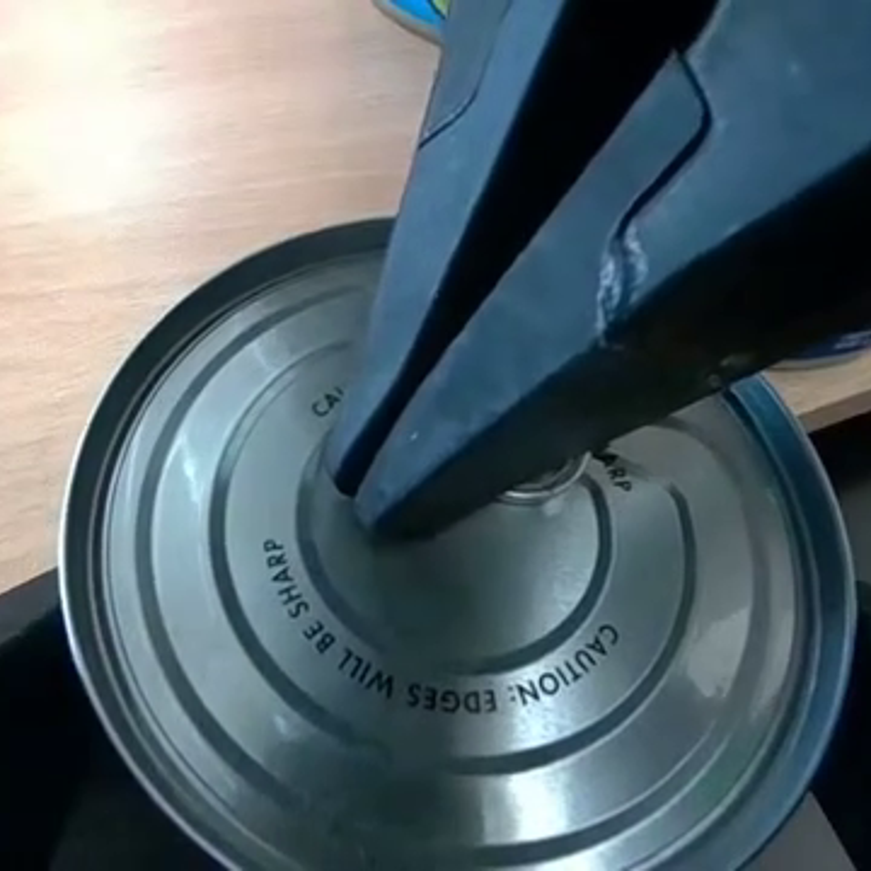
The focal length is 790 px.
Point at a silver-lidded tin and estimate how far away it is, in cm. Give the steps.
Pixel: (533, 690)
Endpoints: (61, 545), (845, 545)
Apparent size = 845 − 61 = 784 px
True size ≈ 8.4 cm
Distance = focal length × true size / apparent size = 790 × 8.4 / 784 = 8.5 cm
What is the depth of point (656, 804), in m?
0.076
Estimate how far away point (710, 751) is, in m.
0.078
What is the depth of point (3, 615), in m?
0.082
